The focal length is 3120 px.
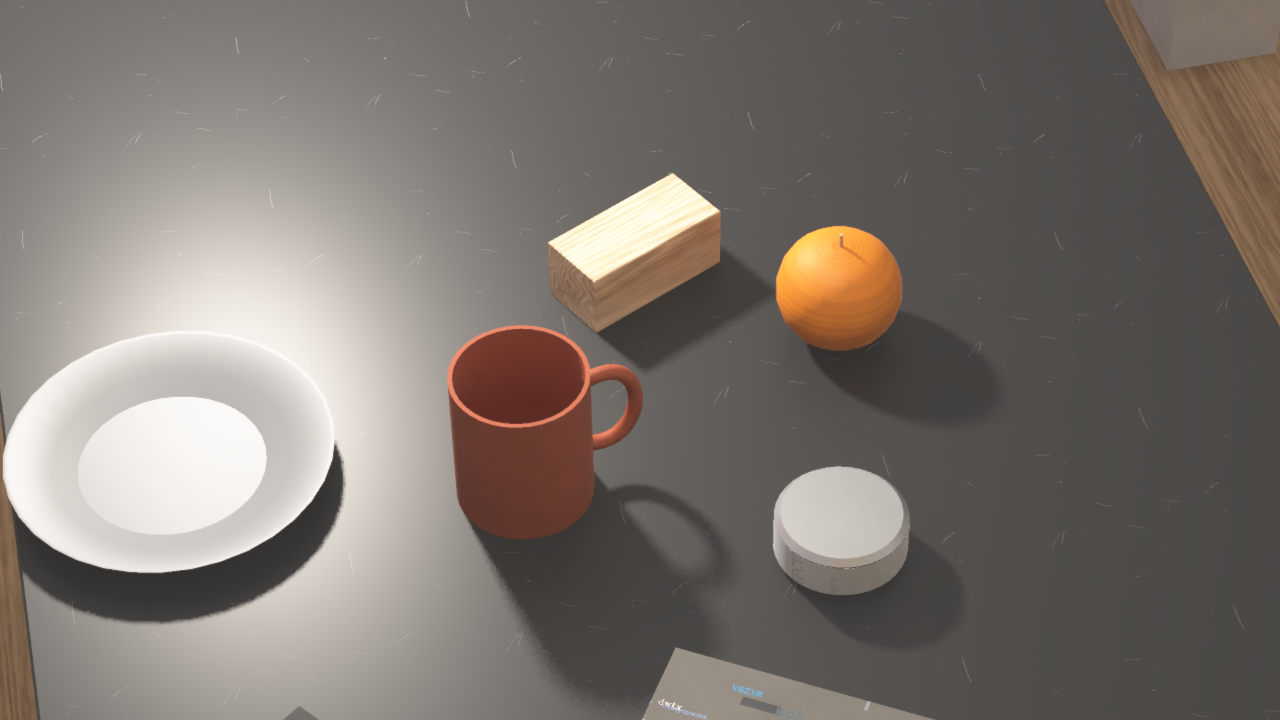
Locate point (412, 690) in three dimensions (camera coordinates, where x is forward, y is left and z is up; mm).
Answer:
(1904, 139, -201)

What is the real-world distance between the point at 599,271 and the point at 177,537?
335 millimetres

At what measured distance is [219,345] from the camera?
2090mm

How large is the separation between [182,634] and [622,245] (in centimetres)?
40.6

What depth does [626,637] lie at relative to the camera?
6.334ft

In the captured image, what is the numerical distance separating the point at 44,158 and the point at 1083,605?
82.6cm

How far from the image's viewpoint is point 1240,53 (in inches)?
147.31

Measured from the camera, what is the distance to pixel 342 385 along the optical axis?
208.8 cm

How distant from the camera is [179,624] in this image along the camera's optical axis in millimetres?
1943

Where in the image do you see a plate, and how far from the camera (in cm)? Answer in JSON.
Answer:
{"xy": [168, 451], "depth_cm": 204.2}

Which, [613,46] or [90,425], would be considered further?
[613,46]

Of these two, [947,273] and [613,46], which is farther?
[613,46]

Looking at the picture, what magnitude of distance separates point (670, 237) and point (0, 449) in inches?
55.72

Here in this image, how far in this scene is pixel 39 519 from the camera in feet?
6.506

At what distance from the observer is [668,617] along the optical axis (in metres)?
1.941

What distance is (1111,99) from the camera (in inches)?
89.84

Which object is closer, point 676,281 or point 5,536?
point 676,281

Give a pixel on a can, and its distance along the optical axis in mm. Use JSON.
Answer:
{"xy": [841, 531], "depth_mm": 1943}

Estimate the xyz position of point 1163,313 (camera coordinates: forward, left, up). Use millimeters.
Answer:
(2124, -356, 32)
